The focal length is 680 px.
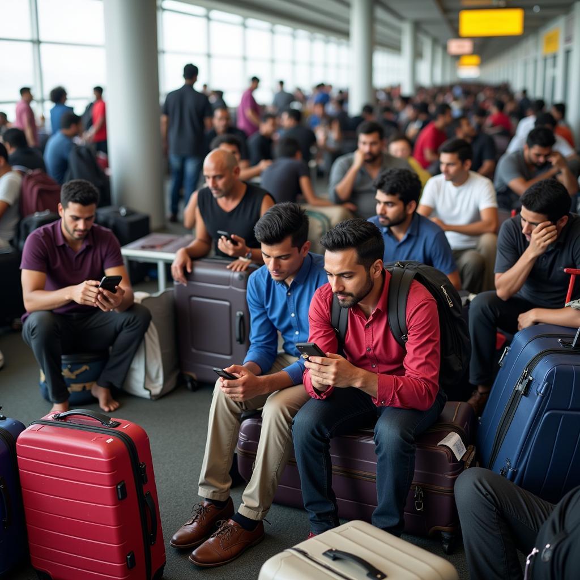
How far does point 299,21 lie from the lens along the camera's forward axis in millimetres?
22062

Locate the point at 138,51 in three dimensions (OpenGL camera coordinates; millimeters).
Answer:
(-1577, 2485, -7043)

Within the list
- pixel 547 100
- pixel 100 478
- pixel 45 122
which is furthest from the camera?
pixel 547 100

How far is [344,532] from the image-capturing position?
203 cm

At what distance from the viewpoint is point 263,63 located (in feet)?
67.6

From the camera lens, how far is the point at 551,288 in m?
3.41

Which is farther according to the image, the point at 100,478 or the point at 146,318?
the point at 146,318

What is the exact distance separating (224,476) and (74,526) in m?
0.64

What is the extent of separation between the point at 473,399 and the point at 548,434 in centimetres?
115

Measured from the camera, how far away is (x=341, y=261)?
2.42 m

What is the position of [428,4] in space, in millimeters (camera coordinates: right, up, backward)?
(3780, 7785, -18469)

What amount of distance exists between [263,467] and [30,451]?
838mm

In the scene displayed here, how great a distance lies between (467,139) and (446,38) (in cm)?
2973

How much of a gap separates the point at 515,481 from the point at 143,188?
5780mm

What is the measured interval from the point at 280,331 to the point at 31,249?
1.51 m

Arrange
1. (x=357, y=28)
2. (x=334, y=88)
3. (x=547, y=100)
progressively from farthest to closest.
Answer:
(x=334, y=88) > (x=547, y=100) > (x=357, y=28)

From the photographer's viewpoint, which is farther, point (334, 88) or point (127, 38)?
point (334, 88)

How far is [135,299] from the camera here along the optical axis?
13.1ft

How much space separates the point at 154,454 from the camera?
3342 millimetres

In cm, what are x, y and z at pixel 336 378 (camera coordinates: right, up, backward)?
(16, -30, -234)

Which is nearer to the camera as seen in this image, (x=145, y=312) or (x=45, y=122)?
(x=145, y=312)

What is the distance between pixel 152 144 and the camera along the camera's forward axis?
7.33 m

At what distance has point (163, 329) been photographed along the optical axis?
4.00 m
